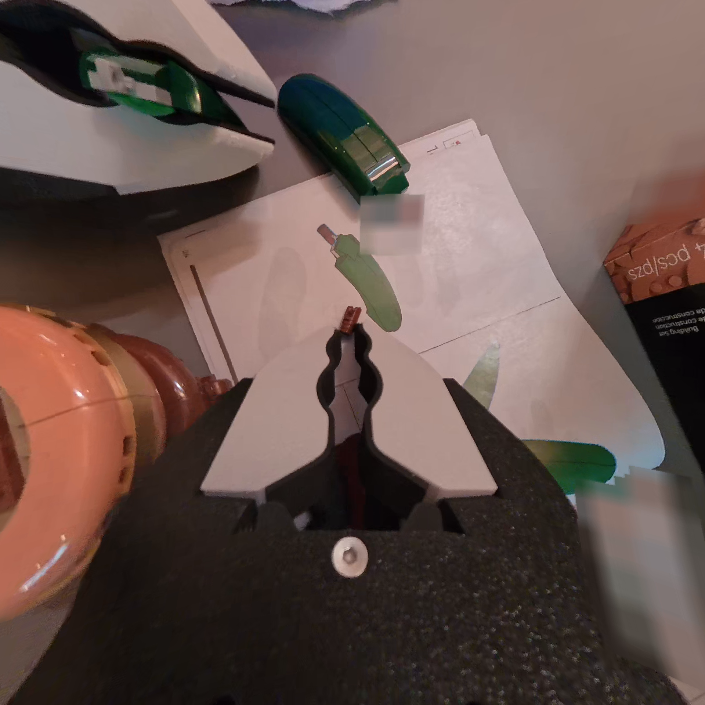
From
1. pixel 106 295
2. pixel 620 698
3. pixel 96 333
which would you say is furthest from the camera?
pixel 106 295

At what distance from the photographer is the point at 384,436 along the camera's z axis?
0.247 feet

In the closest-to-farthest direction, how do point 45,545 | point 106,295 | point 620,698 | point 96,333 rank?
point 620,698, point 45,545, point 96,333, point 106,295

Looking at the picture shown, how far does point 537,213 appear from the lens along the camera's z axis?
155mm

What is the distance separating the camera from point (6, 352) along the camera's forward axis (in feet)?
0.23

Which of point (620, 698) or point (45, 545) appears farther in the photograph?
point (45, 545)

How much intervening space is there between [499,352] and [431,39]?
0.583 ft

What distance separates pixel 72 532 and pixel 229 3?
0.25 m

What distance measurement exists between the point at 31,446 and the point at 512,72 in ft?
0.85

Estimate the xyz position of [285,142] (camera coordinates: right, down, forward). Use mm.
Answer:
(-36, -111, 156)

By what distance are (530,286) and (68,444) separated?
0.19 metres

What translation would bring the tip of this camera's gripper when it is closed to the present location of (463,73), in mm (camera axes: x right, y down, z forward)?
(63, -143, 20)

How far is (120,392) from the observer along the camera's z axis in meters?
0.08

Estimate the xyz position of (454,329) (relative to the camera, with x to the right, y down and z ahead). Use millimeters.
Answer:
(51, -12, 147)

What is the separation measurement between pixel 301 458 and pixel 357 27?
0.744ft

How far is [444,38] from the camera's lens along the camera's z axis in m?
0.17

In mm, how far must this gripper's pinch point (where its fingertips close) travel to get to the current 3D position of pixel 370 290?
24

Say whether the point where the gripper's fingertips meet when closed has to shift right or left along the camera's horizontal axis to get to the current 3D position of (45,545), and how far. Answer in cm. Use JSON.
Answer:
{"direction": "left", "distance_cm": 6.9}

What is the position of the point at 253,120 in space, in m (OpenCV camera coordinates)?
(-0.053, -0.123, 0.157)

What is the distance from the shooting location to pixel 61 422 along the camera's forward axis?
0.231ft

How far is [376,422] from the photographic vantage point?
0.260 feet

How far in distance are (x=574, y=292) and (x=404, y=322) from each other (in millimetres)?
89

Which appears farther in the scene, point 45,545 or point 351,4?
point 351,4

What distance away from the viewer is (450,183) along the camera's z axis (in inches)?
6.14

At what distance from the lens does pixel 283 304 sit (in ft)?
0.48

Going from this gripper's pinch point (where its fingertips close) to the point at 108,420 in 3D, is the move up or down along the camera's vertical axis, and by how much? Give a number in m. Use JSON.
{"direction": "down", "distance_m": 0.028}

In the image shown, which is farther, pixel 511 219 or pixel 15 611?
pixel 511 219
